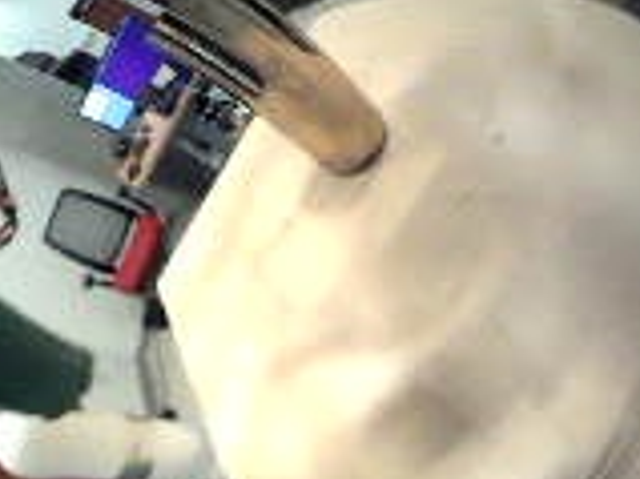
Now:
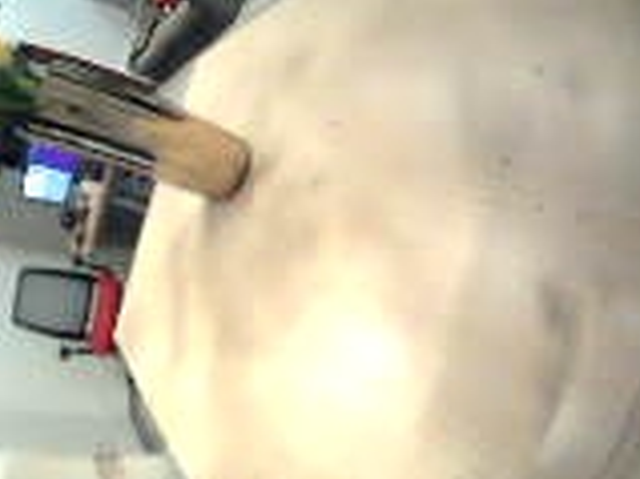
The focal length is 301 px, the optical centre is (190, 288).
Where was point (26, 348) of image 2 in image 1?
[50, 272]
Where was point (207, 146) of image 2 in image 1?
[342, 108]
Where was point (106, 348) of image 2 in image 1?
[134, 287]
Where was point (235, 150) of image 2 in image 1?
[372, 126]
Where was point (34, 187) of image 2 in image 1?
[92, 107]
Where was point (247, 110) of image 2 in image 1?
[384, 85]
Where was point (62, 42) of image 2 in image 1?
out of view
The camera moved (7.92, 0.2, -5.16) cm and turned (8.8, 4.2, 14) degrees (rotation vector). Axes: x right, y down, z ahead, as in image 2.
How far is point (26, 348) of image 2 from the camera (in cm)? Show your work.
Match in image 1: (50, 272)
Lens distortion: too large to triangulate
Estimated depth ≈ 207.6 cm
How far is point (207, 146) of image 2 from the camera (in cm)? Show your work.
Match in image 1: (342, 108)
Lens distortion: too large to triangulate
Estimated depth ≈ 35.6 cm
